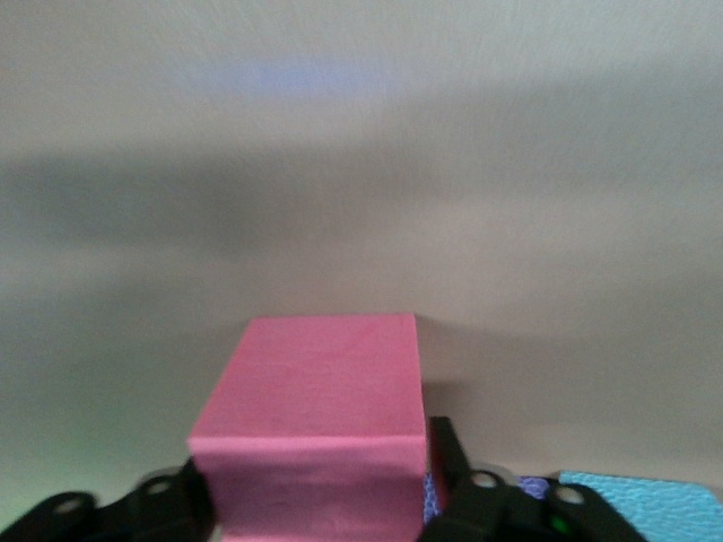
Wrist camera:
Q1. Give the depth of the light blue block located at column 637, row 496 relative to the camera. Use mm. Roughly is fine. Tell me briefly.
A1. Estimated at 173 mm.

Q2. The surface at column 269, row 330 closer than 300 mm to the lens? Return a boolean.
A2. True

Q3. is the surface at column 5, row 305 more distant from the lens than the surface at column 481, row 522
Return a boolean.
A3. True

Q4. Along the viewing direction, how far away is the surface at column 325, row 303 in mm? Roughly is fine. Tell me briefly.
A4. 159 mm or so.

Q5. What distance separates the light blue block located at column 637, row 496 from the surface at column 5, row 305 in mm? Roughly is fine. Tell me briefly.
A5. approx 263 mm

